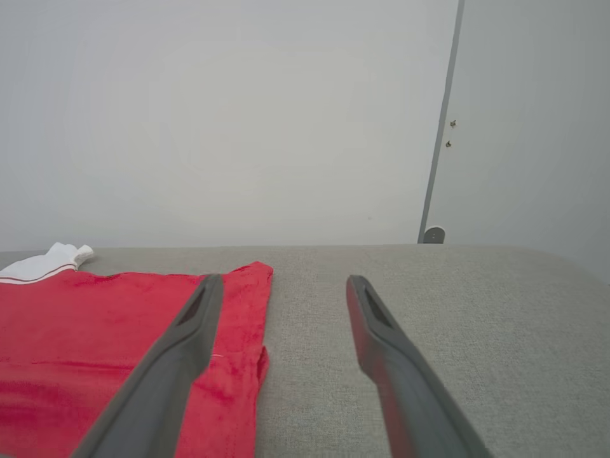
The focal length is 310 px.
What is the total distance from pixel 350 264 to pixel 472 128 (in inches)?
16.21

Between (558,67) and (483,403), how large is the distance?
0.622m

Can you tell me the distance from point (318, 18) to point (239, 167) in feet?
0.910

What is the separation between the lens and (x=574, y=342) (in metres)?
0.306

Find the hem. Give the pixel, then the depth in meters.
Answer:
(250, 331), 0.300 meters

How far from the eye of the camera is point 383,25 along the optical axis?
491 mm

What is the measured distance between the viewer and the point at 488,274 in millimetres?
403

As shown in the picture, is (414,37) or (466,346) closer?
(466,346)

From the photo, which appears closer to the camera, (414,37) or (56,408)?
(56,408)

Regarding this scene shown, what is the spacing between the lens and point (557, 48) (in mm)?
561

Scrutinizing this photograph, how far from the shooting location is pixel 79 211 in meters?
0.634

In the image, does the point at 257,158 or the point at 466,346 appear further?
the point at 257,158

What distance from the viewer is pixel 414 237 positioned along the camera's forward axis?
0.669 m

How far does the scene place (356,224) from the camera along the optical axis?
651mm

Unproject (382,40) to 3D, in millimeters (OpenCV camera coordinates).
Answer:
(122, -297, 501)

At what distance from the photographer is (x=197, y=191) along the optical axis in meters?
0.614

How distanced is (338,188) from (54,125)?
0.554m

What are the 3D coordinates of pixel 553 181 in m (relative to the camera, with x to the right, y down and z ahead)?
(0.511, -0.098, 0.676)
